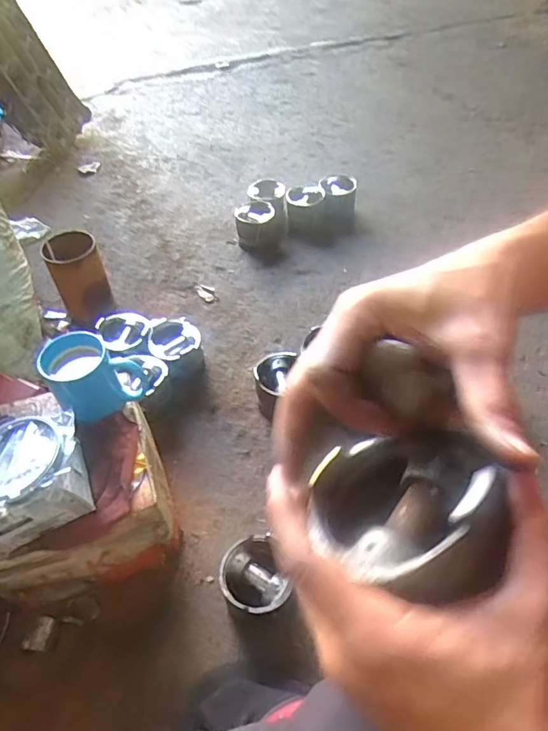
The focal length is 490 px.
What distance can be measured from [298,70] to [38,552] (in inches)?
79.73

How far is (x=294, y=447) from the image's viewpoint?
10.30 inches

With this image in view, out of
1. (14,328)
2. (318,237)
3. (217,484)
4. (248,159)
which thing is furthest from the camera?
(248,159)

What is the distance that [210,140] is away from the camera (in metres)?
1.590

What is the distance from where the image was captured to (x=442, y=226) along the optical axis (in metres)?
1.240

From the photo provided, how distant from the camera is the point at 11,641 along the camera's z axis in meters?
0.618

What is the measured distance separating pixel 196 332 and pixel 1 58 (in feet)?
3.333

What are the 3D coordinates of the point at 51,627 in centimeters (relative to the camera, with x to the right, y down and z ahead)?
(-28.0, 32.9, 61.7)

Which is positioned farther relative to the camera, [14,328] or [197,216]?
[197,216]

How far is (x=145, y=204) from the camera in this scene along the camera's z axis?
1332 millimetres

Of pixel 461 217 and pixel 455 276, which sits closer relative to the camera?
pixel 455 276

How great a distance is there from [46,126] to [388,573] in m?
1.625

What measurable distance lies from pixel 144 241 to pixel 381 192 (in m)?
0.648

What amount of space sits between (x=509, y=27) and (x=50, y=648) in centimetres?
272.3

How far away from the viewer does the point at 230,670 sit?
0.598 metres

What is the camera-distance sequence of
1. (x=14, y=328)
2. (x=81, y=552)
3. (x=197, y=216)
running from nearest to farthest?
(x=81, y=552) → (x=14, y=328) → (x=197, y=216)

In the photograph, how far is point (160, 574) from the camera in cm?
69.3

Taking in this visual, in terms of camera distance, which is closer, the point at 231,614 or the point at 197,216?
the point at 231,614

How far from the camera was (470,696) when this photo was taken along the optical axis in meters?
0.180

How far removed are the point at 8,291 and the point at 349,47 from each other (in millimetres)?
1951

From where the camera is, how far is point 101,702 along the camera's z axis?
1.924 feet

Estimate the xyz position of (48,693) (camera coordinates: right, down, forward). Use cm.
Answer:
(-26.9, 39.2, 58.7)

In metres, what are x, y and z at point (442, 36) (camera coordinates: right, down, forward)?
(0.766, -1.499, 2.239)
